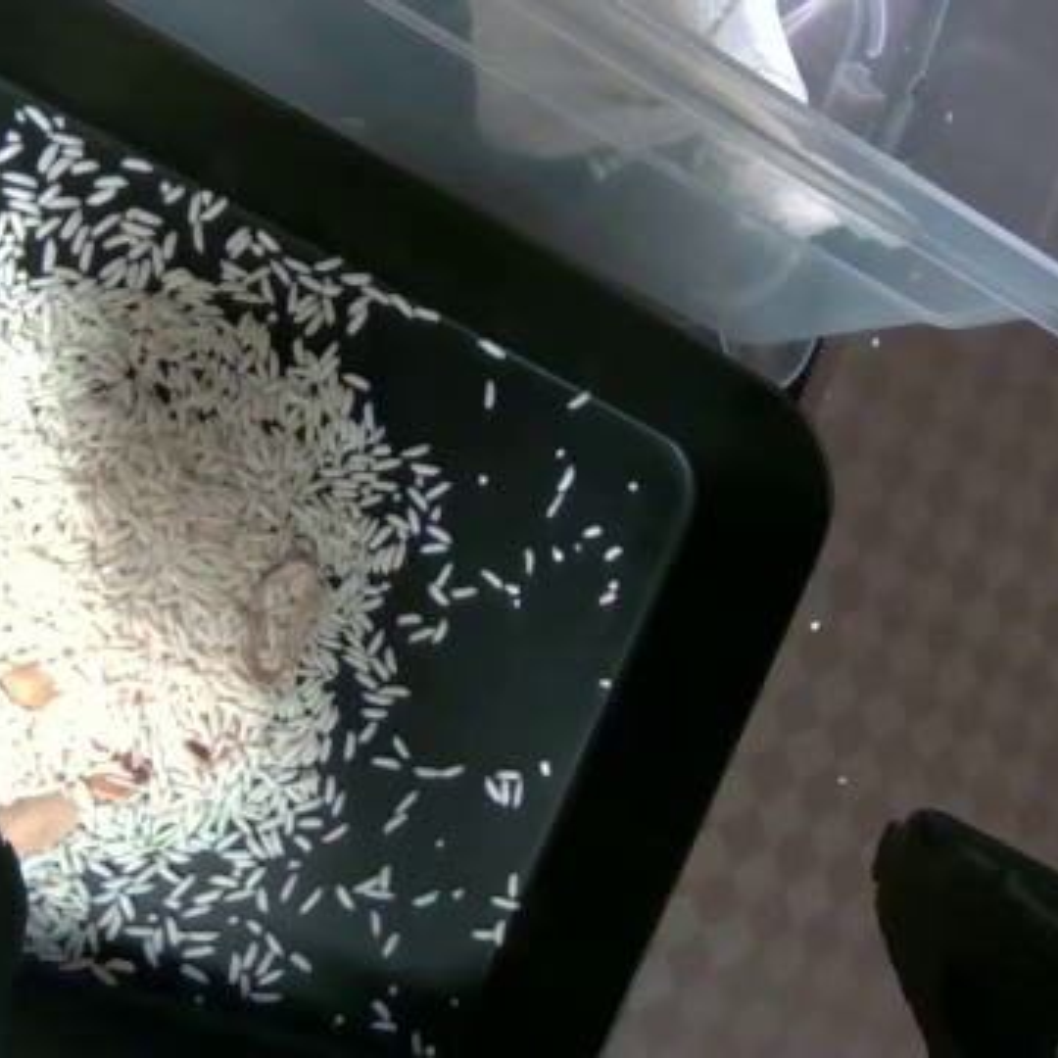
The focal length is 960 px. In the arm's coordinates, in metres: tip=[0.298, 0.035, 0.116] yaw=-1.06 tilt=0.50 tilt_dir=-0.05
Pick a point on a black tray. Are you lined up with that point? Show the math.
Black tray: pixel (72, 54)
Spot straight below the gripper: (280, 662)
Offset right in the image ≈ -0.043 m
Offset up in the image ≈ 0.120 m
Image right, in the arm's axes = (cos(yaw), sin(yaw)) = (cos(-1.06), sin(-1.06)) = (0.489, -0.872)
Image up, in the arm's axes = (-sin(yaw), cos(yaw)) = (0.872, 0.489)
Move = offset right × image right + offset up × image up = -0.043 × (0.489, -0.872) + 0.120 × (0.872, 0.489) = (0.084, 0.096) m
New position = tip + move = (0.298, 0.035) + (0.084, 0.096) = (0.382, 0.131) m
Distance to move = √(0.084² + 0.096²) = 0.128 m
Lined up (within 0.02 m)? 0.128 ≥ 0.02, so no
